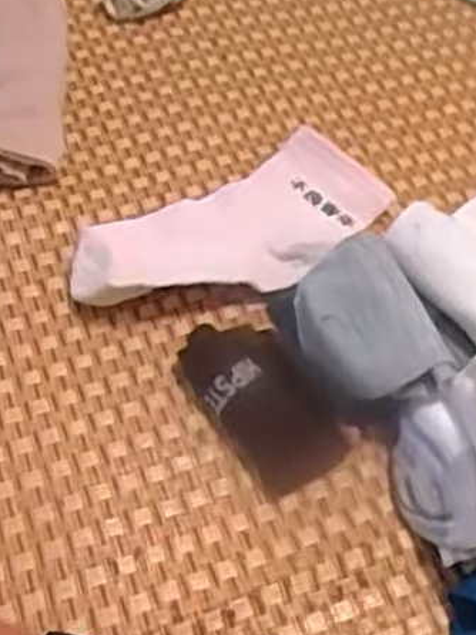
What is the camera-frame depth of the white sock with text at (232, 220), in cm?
52.8
